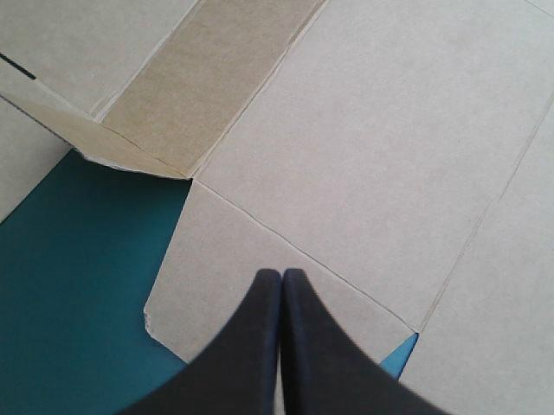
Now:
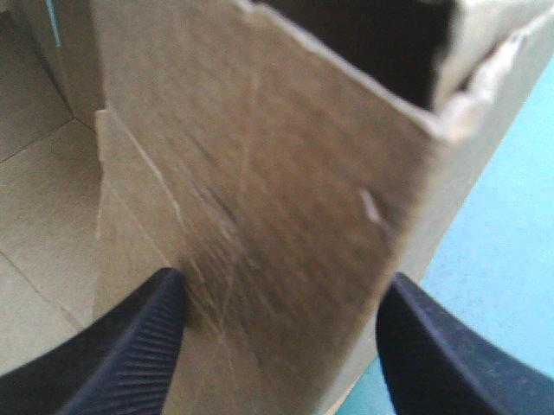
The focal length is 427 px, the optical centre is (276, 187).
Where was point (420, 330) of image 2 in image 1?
on the gripper
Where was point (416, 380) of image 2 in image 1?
on the gripper
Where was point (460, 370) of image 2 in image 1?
on the gripper
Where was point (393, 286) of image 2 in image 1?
on the gripper
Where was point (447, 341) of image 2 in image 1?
on the gripper
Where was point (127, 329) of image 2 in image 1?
on the gripper
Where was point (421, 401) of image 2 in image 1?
on the gripper
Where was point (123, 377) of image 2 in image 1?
on the gripper
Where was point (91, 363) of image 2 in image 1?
on the gripper
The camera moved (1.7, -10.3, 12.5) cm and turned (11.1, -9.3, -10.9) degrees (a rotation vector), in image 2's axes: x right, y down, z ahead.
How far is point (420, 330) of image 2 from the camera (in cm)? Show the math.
In image 1: it moves with the camera, so can't triangulate
Depth ≈ 9.1 cm
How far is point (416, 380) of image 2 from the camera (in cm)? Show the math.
In image 1: it moves with the camera, so can't triangulate
Depth ≈ 9.2 cm
